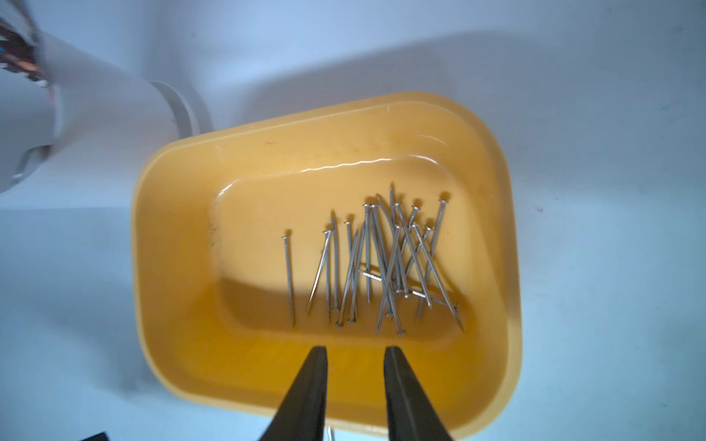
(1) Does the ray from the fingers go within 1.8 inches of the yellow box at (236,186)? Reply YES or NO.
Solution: NO
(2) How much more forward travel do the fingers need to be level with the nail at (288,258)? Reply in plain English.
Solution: The nail at (288,258) is 4.4 inches ahead.
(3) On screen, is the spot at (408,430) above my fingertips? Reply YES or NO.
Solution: NO.
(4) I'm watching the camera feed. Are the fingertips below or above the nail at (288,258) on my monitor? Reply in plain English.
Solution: The fingertips appear below the nail at (288,258) in the camera image.
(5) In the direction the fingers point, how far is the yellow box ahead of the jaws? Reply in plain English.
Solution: It's 5.9 inches.
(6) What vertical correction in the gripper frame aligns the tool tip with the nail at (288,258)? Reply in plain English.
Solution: Go 1.4 inches down.
